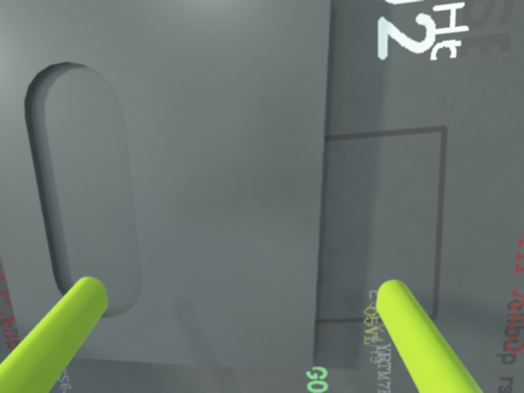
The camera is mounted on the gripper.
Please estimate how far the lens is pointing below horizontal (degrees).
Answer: 75
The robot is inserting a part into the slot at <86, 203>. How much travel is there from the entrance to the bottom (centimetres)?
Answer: 0.3
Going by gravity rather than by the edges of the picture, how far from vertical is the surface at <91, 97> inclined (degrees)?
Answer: 90
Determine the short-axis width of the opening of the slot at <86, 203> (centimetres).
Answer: 4.5
